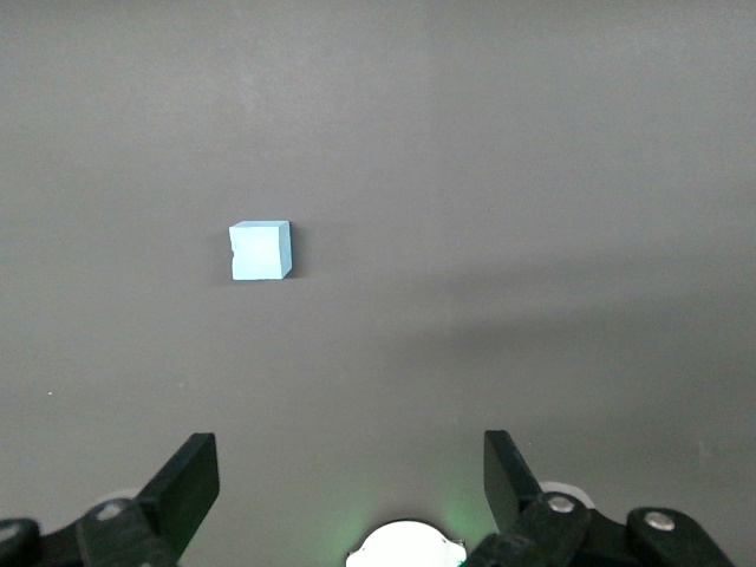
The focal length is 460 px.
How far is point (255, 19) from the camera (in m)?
0.516
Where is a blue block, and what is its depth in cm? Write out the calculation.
Pixel: (261, 242)
Opposite edges: (260, 221), (260, 279)
Span in pixels = 279 - 221 = 58 px
Actual span ≈ 6.7 cm
Depth = focal length · actual span / span in pixels = 460 · 6.7 / 58 = 53.1 cm
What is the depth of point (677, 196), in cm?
57.1
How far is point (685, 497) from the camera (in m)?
0.693
